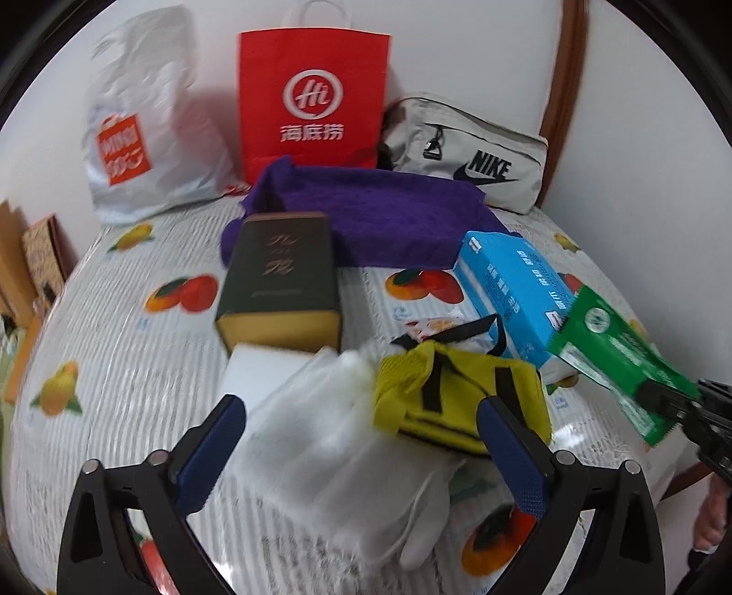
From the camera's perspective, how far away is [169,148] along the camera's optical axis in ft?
0.824

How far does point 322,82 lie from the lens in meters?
0.302

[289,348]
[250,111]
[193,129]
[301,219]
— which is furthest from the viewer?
[250,111]

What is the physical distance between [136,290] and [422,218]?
375 millimetres

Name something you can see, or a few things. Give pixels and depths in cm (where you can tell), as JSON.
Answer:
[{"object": "blue tissue pack", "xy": [513, 293], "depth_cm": 20.7}, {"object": "green packet", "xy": [618, 353]}, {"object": "white bubble-wrap bag", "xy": [330, 440], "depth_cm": 14.1}, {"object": "yellow pouch", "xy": [462, 394], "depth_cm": 15.0}, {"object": "dark tin box", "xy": [282, 284], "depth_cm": 16.9}, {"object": "counter", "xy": [115, 366]}]

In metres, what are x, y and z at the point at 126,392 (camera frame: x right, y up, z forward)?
(-0.189, -0.060, 0.161)

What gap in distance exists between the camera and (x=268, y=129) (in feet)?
1.130

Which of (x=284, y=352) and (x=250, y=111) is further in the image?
(x=250, y=111)

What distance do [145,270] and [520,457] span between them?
367mm

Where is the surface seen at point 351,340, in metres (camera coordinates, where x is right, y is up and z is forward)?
(-0.008, -0.018, 0.226)

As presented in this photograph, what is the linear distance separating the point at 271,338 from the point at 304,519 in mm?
112

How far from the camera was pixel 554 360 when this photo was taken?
17.2 centimetres

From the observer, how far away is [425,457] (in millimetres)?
139

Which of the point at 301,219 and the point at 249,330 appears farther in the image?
the point at 301,219

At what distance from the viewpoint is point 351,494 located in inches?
5.15

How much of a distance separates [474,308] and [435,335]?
11.6 cm

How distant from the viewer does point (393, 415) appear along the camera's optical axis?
122mm

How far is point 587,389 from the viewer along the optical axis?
209mm
